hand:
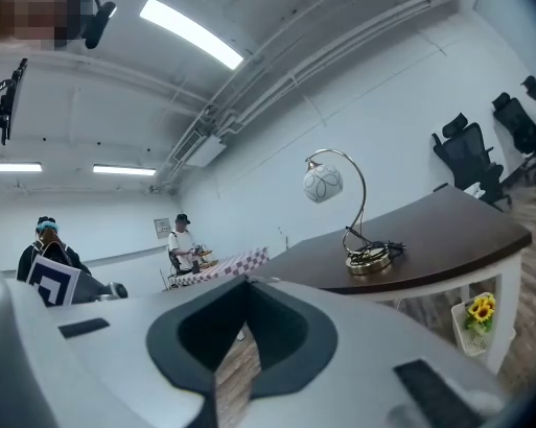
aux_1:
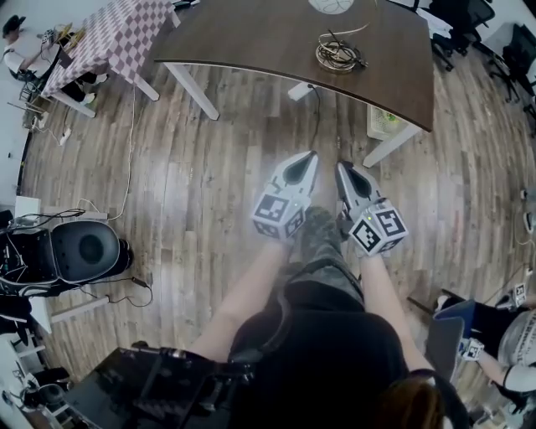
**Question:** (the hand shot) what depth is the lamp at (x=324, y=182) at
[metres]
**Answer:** 0.43

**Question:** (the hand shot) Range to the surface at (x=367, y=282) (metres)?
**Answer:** 0.35

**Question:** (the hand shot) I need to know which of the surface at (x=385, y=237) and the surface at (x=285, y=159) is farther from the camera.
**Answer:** surface at (x=285, y=159)

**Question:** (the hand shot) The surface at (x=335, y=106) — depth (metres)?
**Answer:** 1.89

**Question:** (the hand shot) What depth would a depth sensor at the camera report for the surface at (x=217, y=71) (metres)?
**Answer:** 1.77

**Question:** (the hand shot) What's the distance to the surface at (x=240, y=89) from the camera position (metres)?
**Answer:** 1.94

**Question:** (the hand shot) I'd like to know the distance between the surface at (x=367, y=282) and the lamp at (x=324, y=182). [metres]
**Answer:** 0.28

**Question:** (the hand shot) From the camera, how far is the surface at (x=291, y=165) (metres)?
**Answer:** 2.35

